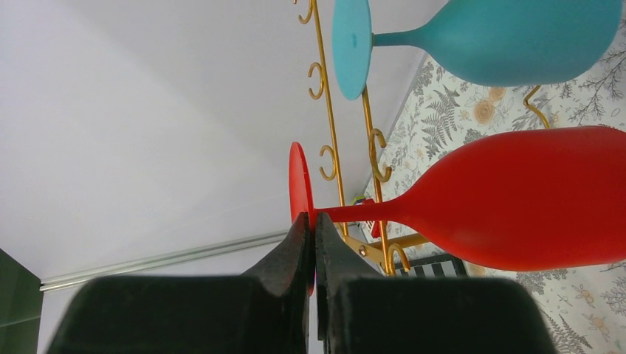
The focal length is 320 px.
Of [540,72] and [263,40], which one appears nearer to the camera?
[540,72]

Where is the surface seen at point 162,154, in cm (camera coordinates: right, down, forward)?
(-31.7, -5.4, 65.8)

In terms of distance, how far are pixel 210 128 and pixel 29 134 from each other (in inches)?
11.70

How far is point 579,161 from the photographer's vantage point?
14.8 centimetres

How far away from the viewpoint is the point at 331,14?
0.525 metres

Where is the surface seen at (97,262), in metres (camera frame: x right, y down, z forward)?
(-0.624, 0.233, 0.900)

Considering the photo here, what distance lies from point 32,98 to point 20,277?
1.190 m

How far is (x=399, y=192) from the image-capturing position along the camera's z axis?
81.0 centimetres

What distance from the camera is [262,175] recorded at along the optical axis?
2.667 feet

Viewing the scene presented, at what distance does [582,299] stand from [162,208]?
83.7 cm

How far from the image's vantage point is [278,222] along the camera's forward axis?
1.028 m

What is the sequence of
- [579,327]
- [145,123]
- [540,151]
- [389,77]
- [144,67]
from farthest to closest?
[389,77] > [145,123] > [144,67] > [579,327] > [540,151]

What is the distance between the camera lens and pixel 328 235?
0.110 meters

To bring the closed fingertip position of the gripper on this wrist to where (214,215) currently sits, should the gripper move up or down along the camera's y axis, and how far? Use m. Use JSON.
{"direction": "down", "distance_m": 0.080}

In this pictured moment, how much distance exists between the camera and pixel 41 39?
436 mm

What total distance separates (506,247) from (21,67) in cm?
63.0

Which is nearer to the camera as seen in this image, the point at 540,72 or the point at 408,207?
the point at 408,207

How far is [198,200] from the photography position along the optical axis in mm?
815

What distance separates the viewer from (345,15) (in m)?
0.202

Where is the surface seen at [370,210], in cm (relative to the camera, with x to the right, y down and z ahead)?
(2.8, 1.5, 16.2)

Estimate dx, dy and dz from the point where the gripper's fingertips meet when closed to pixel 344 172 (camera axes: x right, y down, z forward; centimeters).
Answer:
(8.1, -4.2, 76.2)

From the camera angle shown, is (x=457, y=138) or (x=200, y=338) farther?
(x=457, y=138)

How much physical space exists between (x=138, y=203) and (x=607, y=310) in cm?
87.6

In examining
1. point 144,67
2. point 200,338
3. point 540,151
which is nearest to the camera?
point 200,338

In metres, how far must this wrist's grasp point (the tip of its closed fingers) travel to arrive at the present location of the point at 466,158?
0.083

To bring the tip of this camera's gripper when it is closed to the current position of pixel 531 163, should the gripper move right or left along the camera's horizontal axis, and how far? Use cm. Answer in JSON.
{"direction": "right", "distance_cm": 10.2}

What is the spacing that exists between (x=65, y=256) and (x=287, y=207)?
605 millimetres
